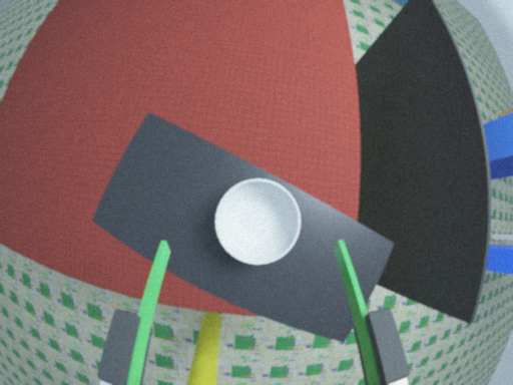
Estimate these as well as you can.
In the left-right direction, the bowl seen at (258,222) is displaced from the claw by 0.9 cm to the right.
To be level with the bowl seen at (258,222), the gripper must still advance 21.5 cm.
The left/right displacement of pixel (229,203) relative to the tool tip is 4.1 cm to the left.
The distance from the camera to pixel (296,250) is 42.7 cm.
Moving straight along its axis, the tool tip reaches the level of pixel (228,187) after 25.8 cm.
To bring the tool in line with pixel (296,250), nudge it right.
